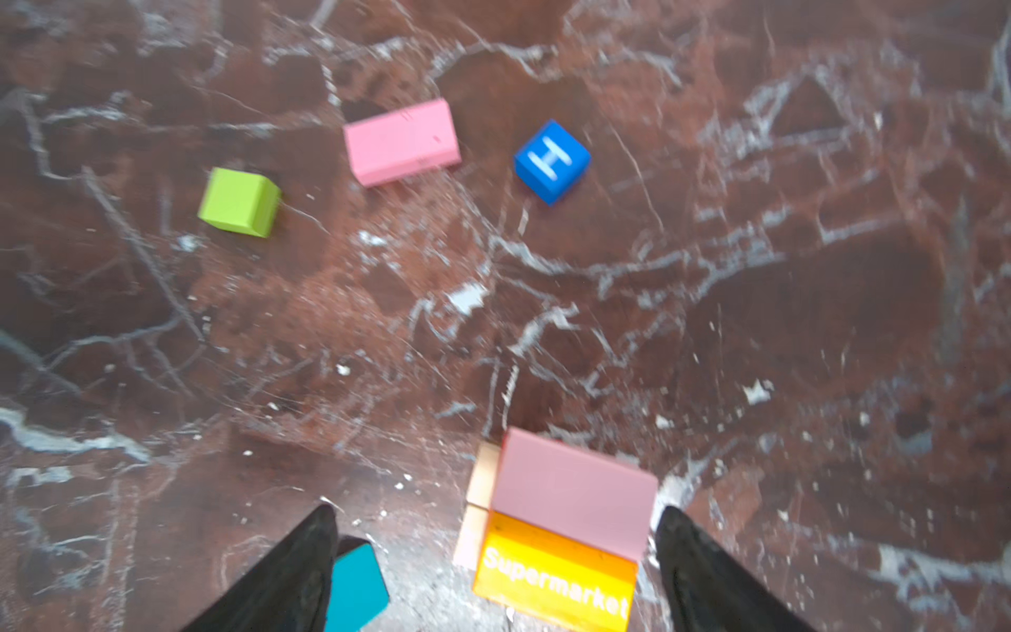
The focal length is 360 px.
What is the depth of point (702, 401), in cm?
18.4
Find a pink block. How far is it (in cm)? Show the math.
Location: (402, 143)
Opposite edges: (349, 157), (454, 129)
Span in pixels = √((454 - 349)² + (157 - 129)²) = 109 px
True span ≈ 6.1 cm
Distance = focal length × true span / span in pixels = 360 × 6.1 / 109 = 20.1 cm
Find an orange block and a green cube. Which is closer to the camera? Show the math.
Orange block: at (542, 573), depth ≈ 13.5 cm
Green cube: at (240, 196), depth ≈ 20.2 cm
Depths: 13.5 < 20.2
Closer: orange block
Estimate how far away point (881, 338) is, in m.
0.185
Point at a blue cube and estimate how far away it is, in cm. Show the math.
Location: (553, 159)
Opposite edges: (530, 140), (573, 184)
Span in pixels = √((573 - 530)² + (184 - 140)²) = 62 px
True span ≈ 3.3 cm
Distance = focal length × true span / span in pixels = 360 × 3.3 / 62 = 19.2 cm
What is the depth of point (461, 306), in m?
0.200
